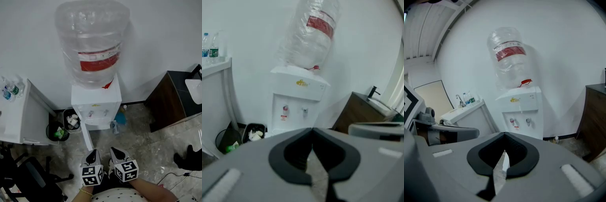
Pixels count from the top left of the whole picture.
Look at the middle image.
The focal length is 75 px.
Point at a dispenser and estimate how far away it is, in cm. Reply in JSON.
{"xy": [298, 101], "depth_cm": 38.9}
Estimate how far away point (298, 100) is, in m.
0.39
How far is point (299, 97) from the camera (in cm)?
35.0
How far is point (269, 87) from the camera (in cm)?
30.3
